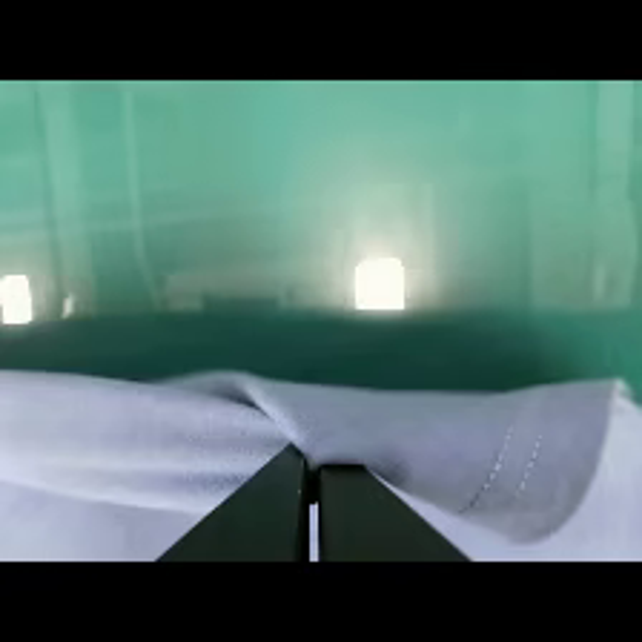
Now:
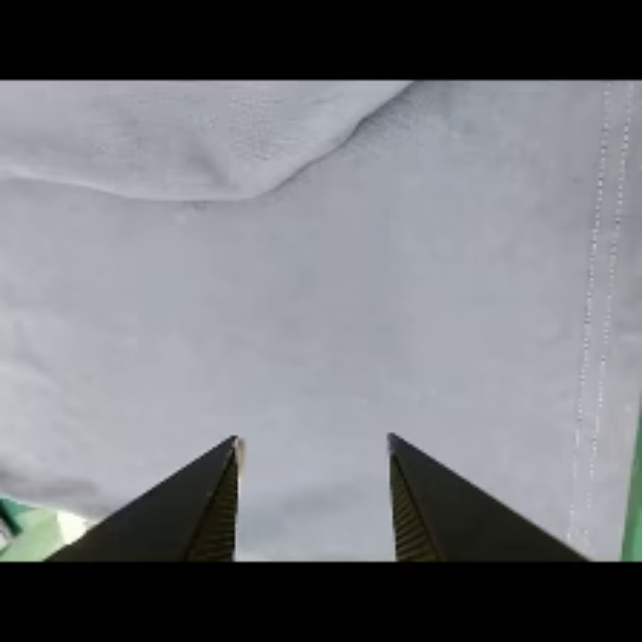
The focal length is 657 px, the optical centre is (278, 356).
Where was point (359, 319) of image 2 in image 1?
out of view
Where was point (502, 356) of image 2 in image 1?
out of view
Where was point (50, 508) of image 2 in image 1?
out of view
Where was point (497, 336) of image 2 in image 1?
out of view
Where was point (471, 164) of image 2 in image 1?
out of view
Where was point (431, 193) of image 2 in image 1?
out of view
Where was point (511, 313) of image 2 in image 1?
out of view
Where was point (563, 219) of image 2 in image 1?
out of view
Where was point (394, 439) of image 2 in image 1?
on the gripper
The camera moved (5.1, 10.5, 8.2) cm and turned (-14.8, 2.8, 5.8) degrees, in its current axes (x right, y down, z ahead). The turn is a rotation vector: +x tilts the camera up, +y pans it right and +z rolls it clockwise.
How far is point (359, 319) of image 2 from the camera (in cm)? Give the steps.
Match in image 1: out of view, so can't triangulate
Depth by eye: about 27.7 cm
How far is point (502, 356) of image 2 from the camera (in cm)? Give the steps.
Match in image 1: out of view, so can't triangulate
Depth by eye: about 25.8 cm
